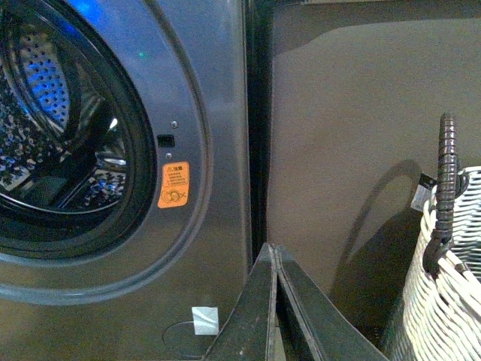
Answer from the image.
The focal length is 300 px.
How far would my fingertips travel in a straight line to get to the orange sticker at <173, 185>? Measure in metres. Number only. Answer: 0.271
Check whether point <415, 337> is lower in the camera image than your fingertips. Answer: yes
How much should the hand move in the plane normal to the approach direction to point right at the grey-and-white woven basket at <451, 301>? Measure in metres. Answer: right 0.144 and down 0.111
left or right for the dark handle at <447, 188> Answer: right
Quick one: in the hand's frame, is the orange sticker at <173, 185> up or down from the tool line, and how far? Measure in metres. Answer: down 0.110
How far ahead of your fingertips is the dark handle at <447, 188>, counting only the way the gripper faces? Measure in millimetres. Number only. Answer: 115
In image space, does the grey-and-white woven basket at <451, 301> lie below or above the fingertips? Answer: below
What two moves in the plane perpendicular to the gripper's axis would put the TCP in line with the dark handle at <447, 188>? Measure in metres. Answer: right 0.146 and down 0.044
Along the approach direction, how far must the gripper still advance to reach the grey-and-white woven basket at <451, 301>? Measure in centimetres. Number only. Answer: 6.8
